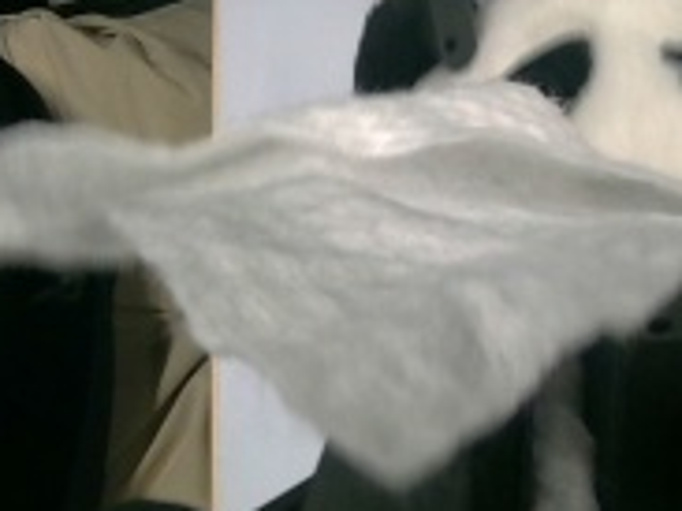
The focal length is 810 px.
How far back from the lens is the point at [80, 483]?
=> Approx. 347 mm.
What distance separates the point at [601, 460] from the camera?
=> Approx. 75 mm.
The point at [605, 199] to the point at [627, 124], how far?
=> Approx. 17 mm.
